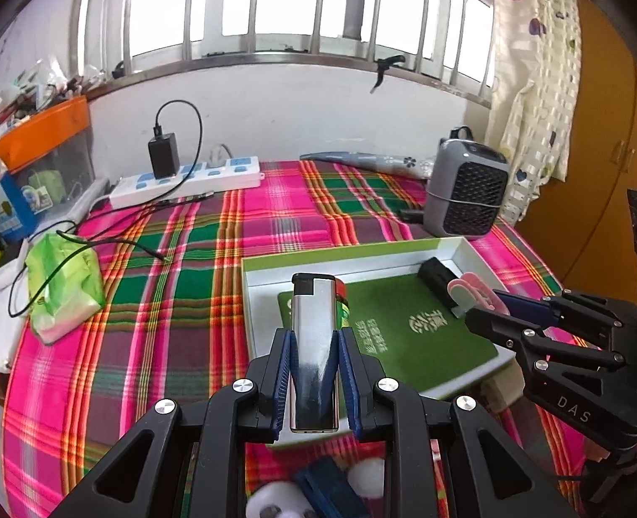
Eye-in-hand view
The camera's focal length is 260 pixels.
Does the gap between the lens and the spot at (185, 301) exceed 400 millimeters?
no

i need the depth for the spot at (446, 279)
I'd estimate 227 millimeters.

Identify whichever of the spot at (363, 253) and the spot at (397, 154) lies farther from the camera.
The spot at (397, 154) is the more distant one.

hey which is further back, the spot at (176, 290) or the spot at (129, 155)
Farther: the spot at (129, 155)

If I'm looking through this camera, how far away is the spot at (176, 92)?
About 402 millimeters.

